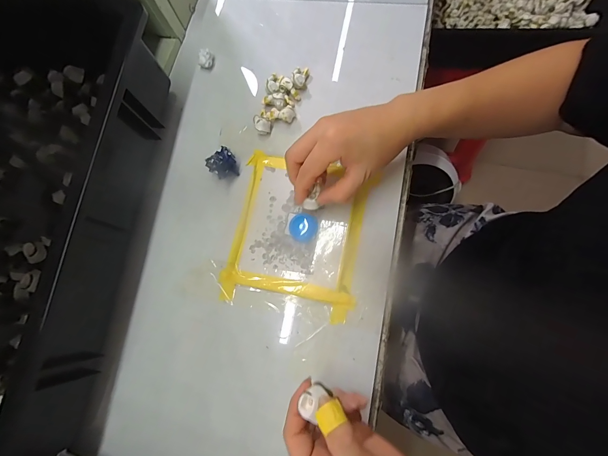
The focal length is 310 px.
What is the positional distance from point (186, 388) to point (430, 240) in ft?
1.137

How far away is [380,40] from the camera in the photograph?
37.6 centimetres

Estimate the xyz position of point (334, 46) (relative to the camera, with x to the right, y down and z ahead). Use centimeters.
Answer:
(3.8, -22.4, 37.8)

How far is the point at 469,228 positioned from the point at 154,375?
17.15 inches

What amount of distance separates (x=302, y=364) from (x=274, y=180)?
19.6 centimetres

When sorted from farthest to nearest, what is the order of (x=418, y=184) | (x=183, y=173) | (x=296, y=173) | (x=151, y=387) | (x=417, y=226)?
(x=418, y=184)
(x=417, y=226)
(x=183, y=173)
(x=151, y=387)
(x=296, y=173)

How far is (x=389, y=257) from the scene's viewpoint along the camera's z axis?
1.051 feet

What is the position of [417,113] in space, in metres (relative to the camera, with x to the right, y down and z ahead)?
(0.104, -0.105, 0.279)

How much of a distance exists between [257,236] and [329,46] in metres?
0.255

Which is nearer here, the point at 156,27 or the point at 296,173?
the point at 296,173

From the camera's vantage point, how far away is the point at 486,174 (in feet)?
3.308

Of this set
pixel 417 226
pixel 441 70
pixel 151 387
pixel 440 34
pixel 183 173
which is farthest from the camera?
pixel 441 70

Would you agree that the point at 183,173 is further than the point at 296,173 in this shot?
Yes

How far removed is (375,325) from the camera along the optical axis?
11.76 inches

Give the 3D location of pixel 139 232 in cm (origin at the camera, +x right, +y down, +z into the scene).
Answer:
(-21.7, 0.5, 40.2)

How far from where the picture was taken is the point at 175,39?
406mm

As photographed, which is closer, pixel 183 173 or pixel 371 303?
pixel 371 303

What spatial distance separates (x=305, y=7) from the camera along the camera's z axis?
40.5cm

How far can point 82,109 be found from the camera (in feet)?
1.188

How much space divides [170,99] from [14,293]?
11.12 inches

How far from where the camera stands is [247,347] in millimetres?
311

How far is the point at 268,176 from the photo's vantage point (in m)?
0.348

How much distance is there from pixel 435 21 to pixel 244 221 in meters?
0.561
